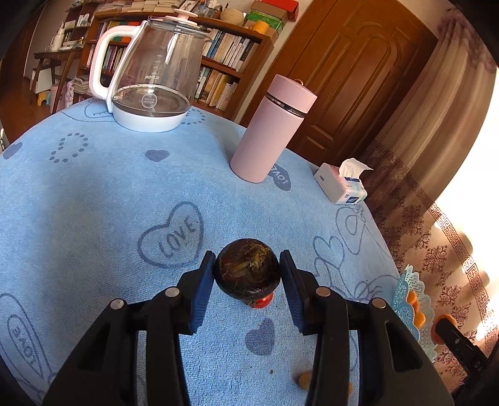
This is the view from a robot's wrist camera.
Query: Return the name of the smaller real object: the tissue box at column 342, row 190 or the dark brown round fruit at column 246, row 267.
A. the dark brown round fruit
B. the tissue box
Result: A
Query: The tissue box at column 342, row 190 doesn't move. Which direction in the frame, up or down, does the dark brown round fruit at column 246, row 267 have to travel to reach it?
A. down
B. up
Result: B
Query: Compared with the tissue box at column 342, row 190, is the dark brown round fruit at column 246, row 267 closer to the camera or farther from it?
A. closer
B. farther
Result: A
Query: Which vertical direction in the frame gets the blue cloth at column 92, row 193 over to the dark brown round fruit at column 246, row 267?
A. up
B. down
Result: B
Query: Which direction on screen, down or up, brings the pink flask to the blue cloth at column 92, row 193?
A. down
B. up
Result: A
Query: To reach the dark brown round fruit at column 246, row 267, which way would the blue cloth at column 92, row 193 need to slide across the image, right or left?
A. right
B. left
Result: A
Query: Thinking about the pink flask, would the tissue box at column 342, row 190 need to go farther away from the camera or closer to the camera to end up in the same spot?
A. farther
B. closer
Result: B
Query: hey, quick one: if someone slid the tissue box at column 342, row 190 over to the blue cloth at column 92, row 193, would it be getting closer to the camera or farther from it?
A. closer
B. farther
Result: A
